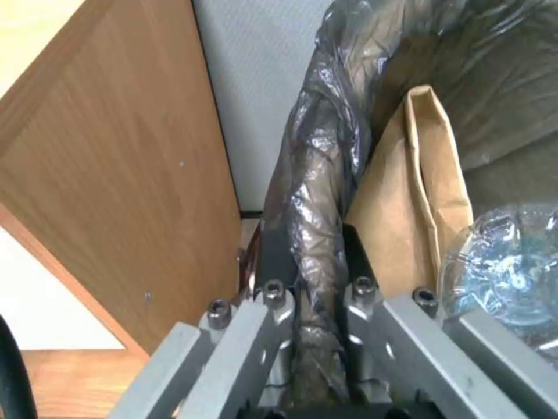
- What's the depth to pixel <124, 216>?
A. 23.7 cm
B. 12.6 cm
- A
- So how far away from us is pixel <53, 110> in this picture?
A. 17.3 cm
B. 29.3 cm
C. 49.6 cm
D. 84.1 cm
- A
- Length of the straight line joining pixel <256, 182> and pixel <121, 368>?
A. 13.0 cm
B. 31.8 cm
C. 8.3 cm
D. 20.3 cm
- B
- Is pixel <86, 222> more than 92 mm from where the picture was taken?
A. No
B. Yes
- B
